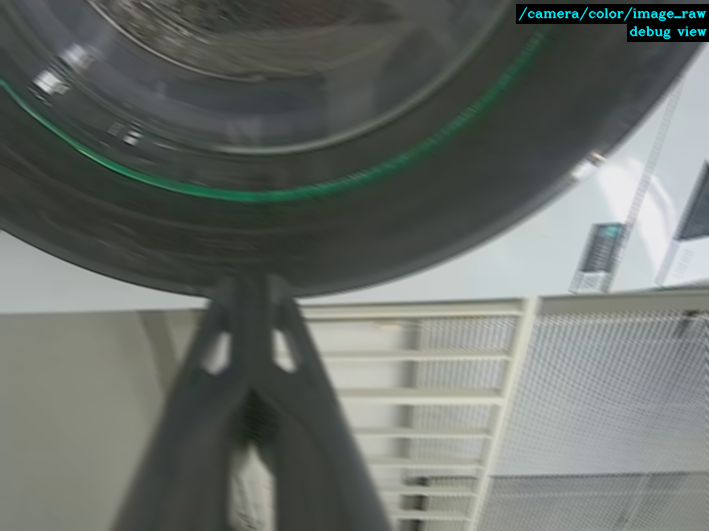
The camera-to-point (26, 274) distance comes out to 43.0 cm.
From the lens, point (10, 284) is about 43.5 cm away.
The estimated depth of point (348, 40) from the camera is 40.0 cm.
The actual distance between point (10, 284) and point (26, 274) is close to 1.9 cm.
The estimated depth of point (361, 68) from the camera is 40.2 cm.
